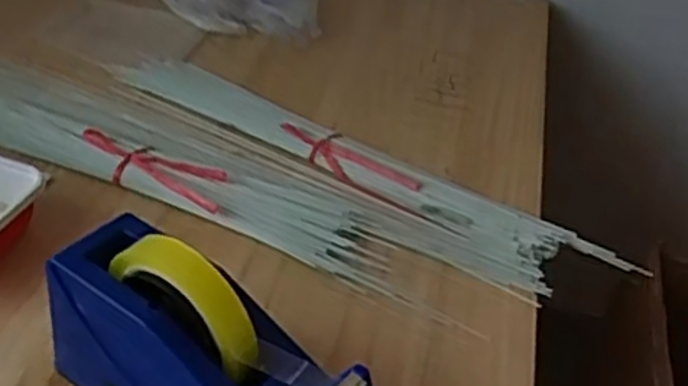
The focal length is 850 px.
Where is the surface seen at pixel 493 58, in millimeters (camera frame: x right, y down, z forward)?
(163, -146, 928)

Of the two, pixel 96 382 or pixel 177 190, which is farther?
pixel 177 190

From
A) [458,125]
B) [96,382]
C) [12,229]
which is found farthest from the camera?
[458,125]

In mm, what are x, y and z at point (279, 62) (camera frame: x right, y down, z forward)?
(-72, -146, 955)

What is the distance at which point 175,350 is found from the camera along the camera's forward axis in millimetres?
452

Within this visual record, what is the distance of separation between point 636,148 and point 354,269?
0.652m

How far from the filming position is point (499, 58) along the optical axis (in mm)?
928

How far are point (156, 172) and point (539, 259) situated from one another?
31.6 cm

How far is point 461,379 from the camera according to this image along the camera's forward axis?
569 millimetres

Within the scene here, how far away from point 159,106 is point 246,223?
0.204 metres

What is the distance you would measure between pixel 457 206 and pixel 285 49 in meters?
0.352

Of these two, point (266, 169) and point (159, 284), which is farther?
point (266, 169)

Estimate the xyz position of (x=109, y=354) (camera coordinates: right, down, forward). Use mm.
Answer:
(-135, 93, 490)

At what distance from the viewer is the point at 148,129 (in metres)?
0.779

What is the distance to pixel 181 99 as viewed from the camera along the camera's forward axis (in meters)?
0.818

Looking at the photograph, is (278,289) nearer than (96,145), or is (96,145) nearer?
(278,289)

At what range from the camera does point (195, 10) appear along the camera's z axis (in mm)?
972

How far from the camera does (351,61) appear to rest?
940 millimetres

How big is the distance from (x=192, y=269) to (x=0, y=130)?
1.209ft

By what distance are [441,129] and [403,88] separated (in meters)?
0.059

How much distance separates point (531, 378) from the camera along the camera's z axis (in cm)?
55.7

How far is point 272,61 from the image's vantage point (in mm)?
954

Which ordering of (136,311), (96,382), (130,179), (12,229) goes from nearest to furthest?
(136,311)
(96,382)
(12,229)
(130,179)
